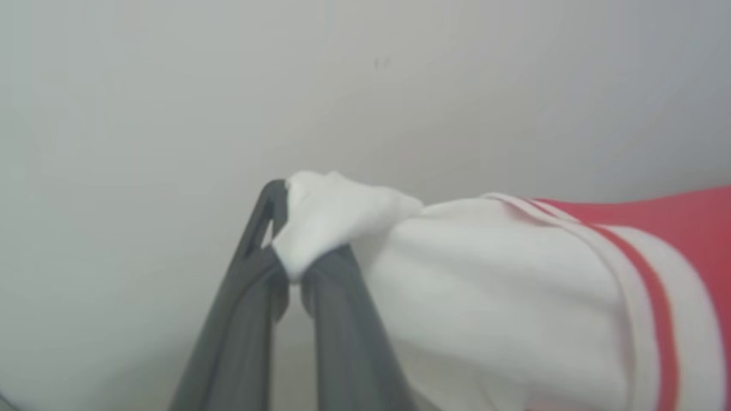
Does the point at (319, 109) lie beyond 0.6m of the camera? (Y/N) N.
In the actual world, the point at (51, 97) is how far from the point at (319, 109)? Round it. 0.28m.
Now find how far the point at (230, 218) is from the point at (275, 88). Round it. 0.18m.
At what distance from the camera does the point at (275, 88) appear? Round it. 0.45m.
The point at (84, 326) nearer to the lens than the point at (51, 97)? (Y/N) N.
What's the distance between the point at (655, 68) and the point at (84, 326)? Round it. 0.84m.
